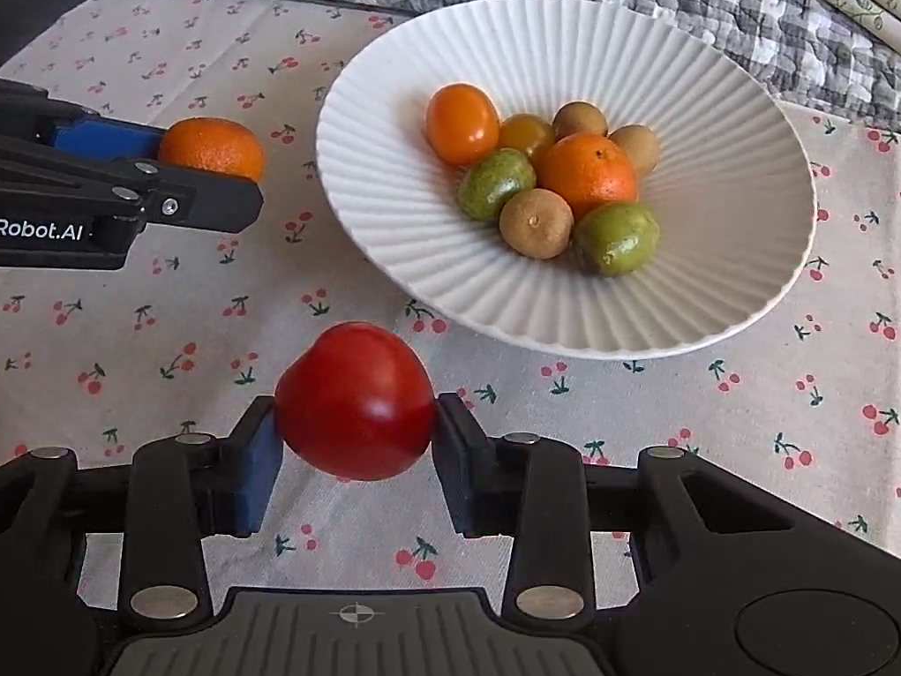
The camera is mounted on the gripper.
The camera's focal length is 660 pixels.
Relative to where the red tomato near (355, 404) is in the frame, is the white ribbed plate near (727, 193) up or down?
Up

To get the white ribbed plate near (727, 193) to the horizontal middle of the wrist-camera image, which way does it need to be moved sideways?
Left

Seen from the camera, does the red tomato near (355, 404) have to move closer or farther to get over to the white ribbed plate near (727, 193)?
Farther

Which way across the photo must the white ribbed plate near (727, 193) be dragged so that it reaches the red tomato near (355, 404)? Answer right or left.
Left

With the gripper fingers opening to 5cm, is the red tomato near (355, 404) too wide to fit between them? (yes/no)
No

